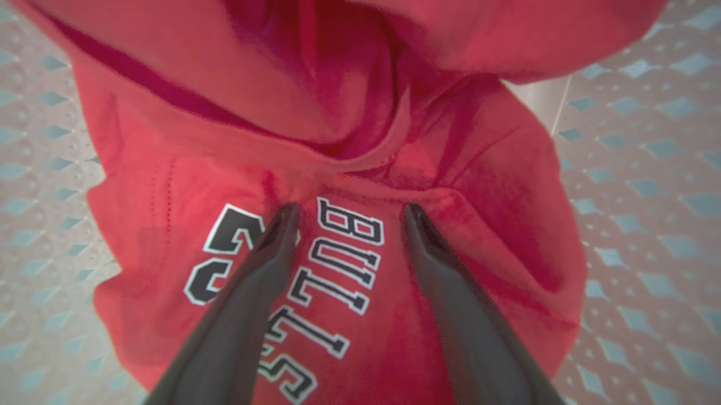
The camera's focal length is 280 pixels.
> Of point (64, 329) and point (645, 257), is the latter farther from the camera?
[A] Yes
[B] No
B
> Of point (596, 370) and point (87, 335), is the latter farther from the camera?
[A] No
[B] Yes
B
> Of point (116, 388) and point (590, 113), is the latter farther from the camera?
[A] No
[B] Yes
A
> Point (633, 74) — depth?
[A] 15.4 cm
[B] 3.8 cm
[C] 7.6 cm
C
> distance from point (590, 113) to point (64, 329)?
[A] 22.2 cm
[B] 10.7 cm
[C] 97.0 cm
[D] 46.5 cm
A
